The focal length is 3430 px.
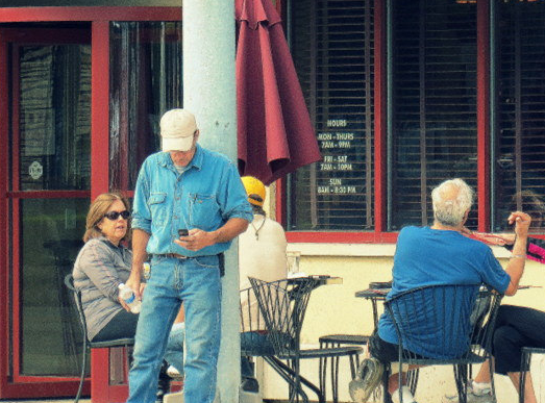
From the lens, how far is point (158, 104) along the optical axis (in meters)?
22.3

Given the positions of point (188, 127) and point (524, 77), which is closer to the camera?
point (188, 127)

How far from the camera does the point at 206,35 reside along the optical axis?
1709cm

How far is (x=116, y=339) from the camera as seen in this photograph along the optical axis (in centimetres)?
2016

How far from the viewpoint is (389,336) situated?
60.4 ft

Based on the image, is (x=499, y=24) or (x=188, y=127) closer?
(x=188, y=127)

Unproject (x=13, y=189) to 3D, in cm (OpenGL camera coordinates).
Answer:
(-171, 8, -2261)

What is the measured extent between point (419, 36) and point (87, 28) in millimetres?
2267

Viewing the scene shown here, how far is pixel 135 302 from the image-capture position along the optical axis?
1895 centimetres

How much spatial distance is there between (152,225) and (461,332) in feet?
6.82

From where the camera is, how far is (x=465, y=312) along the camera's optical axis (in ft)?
59.6

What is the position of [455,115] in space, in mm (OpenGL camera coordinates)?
(1173, 553, -21904)

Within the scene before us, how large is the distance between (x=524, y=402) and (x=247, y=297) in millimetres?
1672

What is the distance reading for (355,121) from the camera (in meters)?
22.3

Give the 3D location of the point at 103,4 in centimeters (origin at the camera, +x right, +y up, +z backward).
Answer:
(-113, 131, -2284)

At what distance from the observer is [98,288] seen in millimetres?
20221

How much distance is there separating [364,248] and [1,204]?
8.01ft

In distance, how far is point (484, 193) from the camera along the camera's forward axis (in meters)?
21.7

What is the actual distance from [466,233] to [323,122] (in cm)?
342

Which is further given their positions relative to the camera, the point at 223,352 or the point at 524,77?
the point at 524,77

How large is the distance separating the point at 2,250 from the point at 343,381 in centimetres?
242
